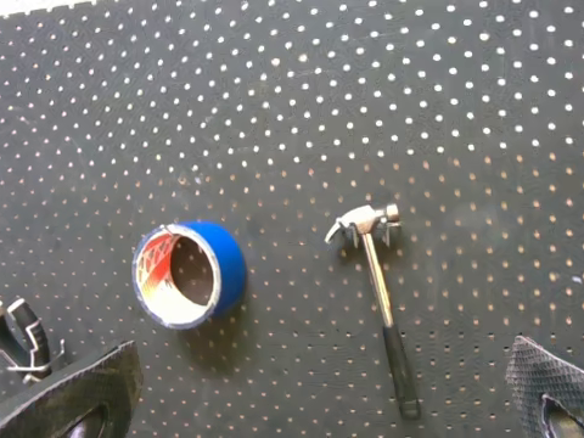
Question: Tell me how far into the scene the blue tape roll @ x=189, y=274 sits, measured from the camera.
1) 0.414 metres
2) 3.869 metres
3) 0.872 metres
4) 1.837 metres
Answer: 1) 0.414 metres

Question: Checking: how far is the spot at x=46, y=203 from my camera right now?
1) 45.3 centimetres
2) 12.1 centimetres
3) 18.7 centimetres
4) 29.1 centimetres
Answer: 1) 45.3 centimetres

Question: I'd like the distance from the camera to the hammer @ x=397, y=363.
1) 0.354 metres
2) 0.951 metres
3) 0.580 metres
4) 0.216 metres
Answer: 1) 0.354 metres

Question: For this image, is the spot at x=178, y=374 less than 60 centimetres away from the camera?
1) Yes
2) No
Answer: 1) Yes

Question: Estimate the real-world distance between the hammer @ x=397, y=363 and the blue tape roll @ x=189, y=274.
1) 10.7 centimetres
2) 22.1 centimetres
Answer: 2) 22.1 centimetres

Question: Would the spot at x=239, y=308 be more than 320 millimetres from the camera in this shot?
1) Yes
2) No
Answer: 1) Yes

